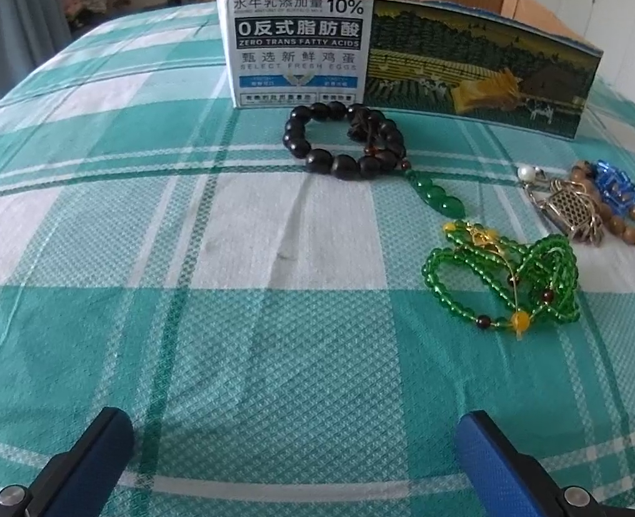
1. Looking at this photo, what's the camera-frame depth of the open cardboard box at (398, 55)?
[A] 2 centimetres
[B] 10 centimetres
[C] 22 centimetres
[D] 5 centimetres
[C]
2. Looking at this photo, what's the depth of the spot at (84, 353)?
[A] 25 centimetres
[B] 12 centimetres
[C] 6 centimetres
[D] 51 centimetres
[B]
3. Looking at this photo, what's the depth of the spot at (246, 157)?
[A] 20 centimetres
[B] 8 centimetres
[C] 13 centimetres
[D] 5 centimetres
[A]
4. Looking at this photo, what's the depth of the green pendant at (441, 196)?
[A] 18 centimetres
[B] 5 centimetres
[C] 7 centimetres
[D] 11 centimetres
[A]
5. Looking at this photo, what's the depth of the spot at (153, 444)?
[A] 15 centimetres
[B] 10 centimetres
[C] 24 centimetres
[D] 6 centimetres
[B]
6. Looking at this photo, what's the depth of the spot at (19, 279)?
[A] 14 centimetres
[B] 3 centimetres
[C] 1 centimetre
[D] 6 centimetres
[A]
